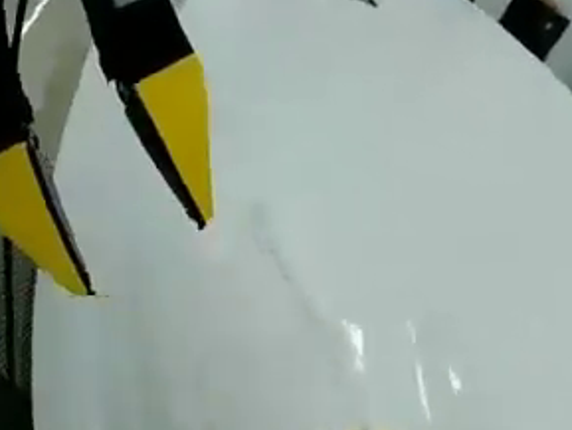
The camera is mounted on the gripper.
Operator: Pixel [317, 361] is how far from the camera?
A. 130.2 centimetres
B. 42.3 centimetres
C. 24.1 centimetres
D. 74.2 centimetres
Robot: C.
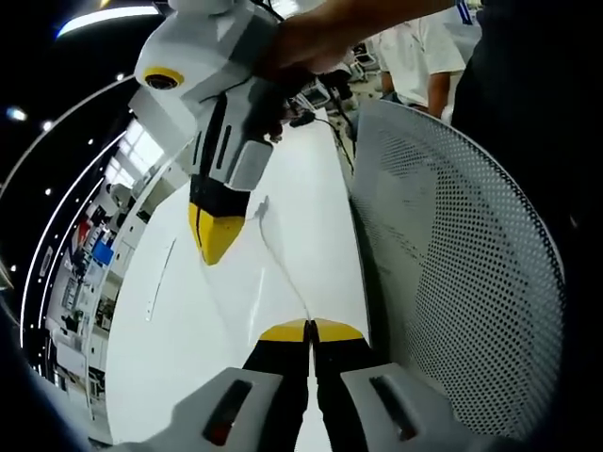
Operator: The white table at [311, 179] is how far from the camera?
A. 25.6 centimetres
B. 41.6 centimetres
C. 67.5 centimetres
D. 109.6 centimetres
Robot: B.
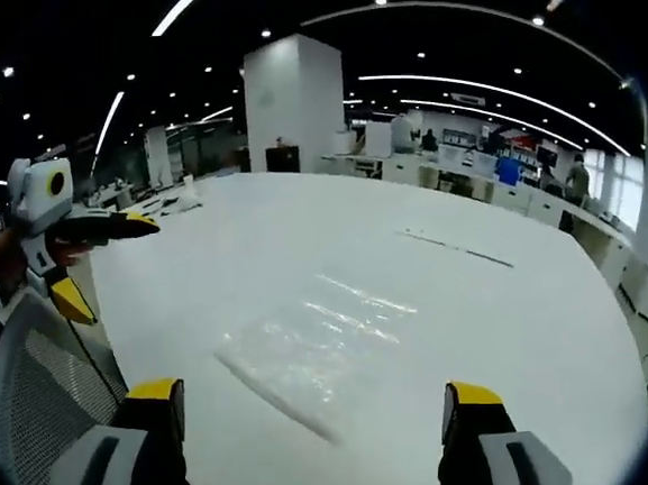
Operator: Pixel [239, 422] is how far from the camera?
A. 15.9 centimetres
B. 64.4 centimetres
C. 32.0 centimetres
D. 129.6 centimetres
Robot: A.
